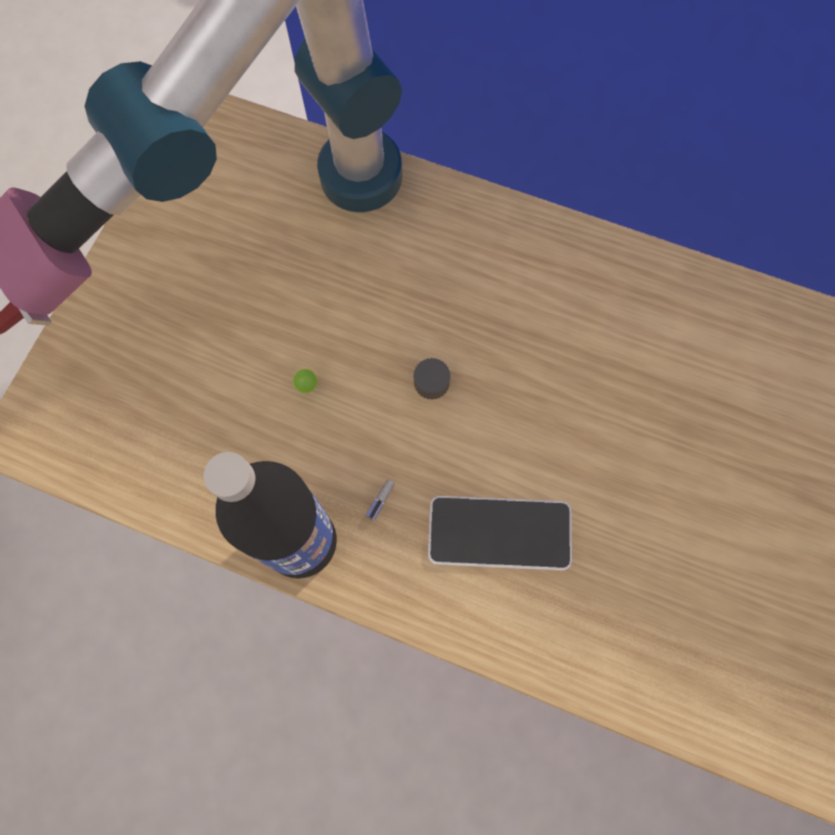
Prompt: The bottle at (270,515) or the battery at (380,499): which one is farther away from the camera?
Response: battery

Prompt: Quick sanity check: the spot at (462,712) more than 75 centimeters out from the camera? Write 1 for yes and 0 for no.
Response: 1

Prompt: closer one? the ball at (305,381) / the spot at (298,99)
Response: ball at (305,381)

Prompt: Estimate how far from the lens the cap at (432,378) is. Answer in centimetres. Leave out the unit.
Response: 81.5

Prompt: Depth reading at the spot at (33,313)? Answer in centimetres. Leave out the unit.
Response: 67.4

